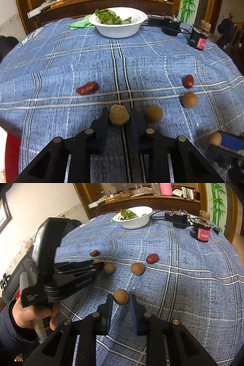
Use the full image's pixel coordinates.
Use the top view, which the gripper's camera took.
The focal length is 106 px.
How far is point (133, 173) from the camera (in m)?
0.081
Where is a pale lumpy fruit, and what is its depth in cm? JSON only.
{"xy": [119, 114], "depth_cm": 10.9}
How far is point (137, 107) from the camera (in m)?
0.132
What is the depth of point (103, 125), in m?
0.087
